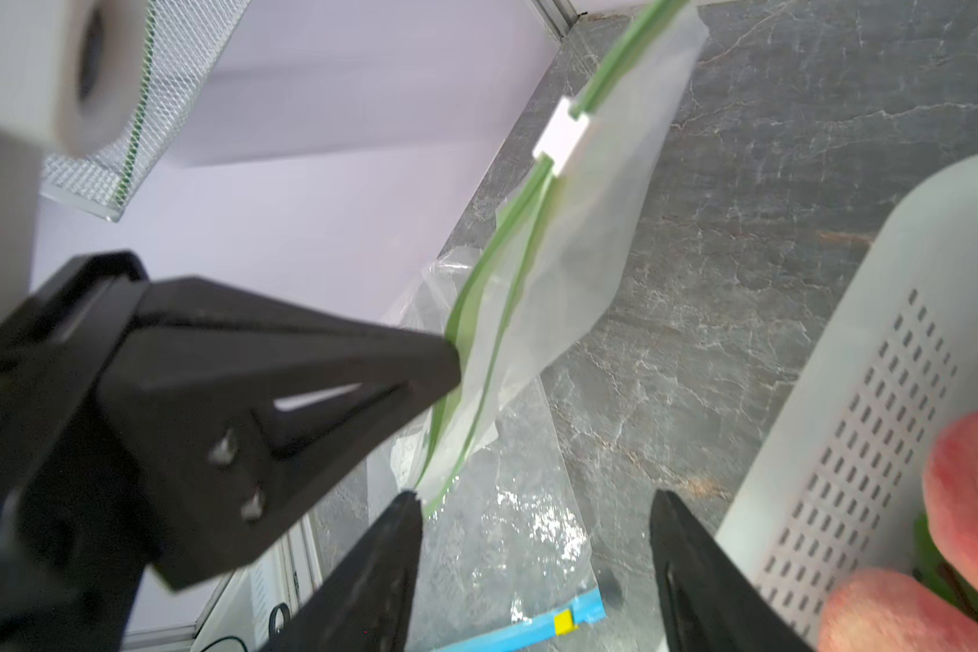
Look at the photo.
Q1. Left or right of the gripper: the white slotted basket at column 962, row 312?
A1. Should be right.

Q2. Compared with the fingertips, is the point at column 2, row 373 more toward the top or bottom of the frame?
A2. The point at column 2, row 373 is closer to the top edge than the fingertips.

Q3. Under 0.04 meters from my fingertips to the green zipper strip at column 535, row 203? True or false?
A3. false

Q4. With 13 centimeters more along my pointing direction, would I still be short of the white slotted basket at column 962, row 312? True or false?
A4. false

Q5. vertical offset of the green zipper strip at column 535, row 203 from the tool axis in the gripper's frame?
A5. Move 0.061 meters up.

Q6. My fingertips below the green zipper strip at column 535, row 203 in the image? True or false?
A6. True.

